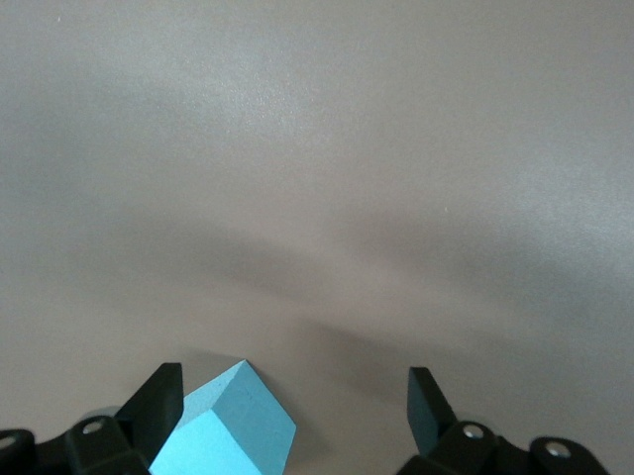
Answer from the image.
how much sideways and how much vertical for the gripper to target the light blue block
In centimetres, please. Round it. left: 4 centimeters, then down: 5 centimeters
how far ahead of the gripper tips is the light blue block along its axis
In centimetres, please. Round it. 5 centimeters
